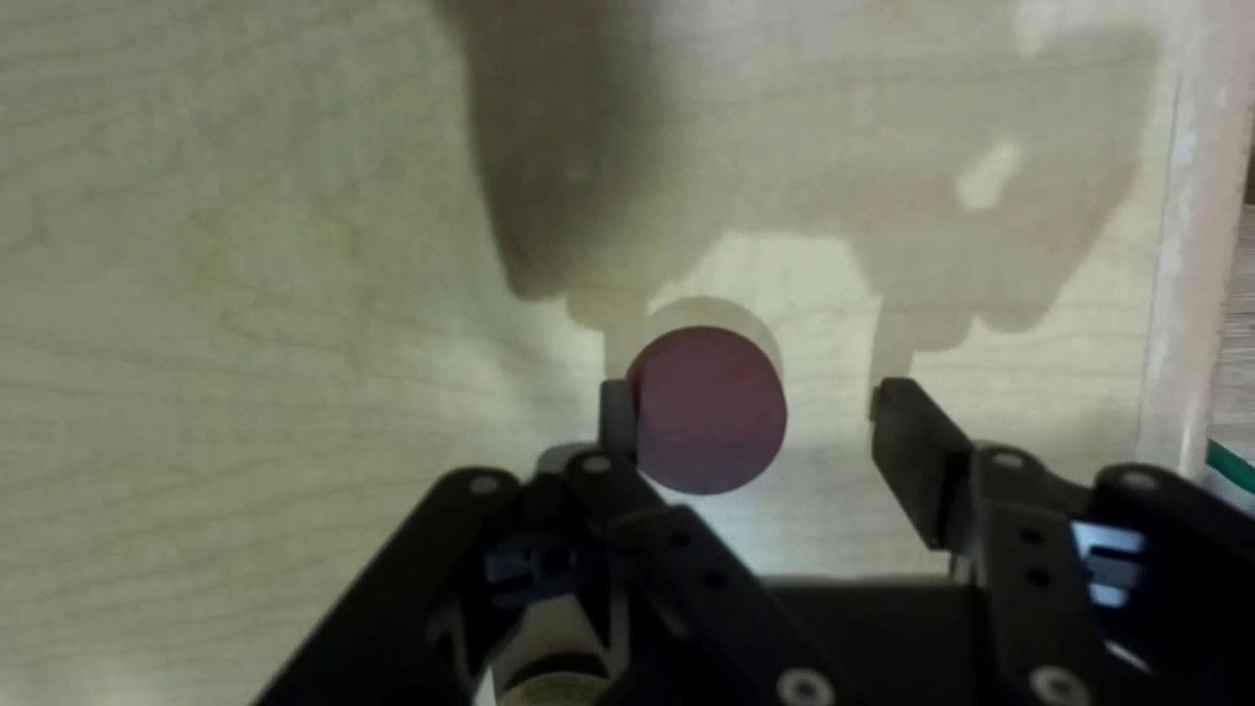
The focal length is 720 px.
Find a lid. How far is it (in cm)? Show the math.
Pixel: (712, 412)
Edge pixels: (700, 326), (717, 493)
Size in the image = √((717 − 700)² + (493 − 326)²) = 168 px
Actual size ≈ 3.9 cm
Distance = focal length × actual size ÷ size in the image = 720 × 3.9 ÷ 168 = 16.7 cm
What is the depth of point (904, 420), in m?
0.152
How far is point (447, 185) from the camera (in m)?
0.169
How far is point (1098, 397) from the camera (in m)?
0.174
